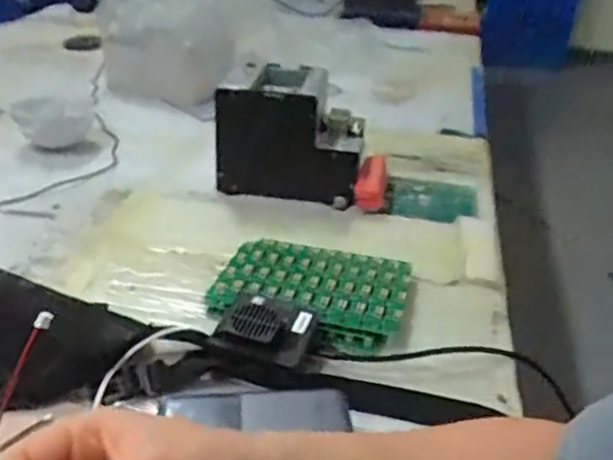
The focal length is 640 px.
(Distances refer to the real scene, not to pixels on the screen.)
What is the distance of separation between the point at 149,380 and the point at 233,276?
6.16 inches

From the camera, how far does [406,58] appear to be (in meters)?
1.697

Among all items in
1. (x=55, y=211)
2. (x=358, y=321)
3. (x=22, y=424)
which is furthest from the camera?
(x=55, y=211)

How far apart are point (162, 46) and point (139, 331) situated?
33.87 inches

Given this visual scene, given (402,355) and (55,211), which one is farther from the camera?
(55,211)

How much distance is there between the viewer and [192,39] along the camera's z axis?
125.0cm

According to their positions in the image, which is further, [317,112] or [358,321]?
[317,112]

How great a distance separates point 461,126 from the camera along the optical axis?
1.134 m

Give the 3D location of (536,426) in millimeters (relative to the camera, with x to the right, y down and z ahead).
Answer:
(142, 121, 402)

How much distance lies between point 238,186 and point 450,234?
27.4 centimetres

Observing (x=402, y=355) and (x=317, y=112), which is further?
(x=317, y=112)

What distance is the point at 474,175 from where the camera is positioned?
0.989 metres

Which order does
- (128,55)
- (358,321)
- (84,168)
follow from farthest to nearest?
(128,55)
(84,168)
(358,321)

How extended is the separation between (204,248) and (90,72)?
1.976 ft

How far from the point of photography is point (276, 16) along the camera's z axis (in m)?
1.427

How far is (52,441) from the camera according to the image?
0.911ft

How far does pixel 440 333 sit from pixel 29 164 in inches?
23.29

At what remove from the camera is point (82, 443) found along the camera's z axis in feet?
0.940

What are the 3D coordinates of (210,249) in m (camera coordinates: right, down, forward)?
(-0.110, 0.022, 0.718)

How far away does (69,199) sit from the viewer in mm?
785

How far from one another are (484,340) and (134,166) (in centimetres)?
55.4

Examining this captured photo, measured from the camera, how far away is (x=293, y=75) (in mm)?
841

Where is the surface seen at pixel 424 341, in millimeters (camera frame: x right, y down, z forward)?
(102, 97, 564)
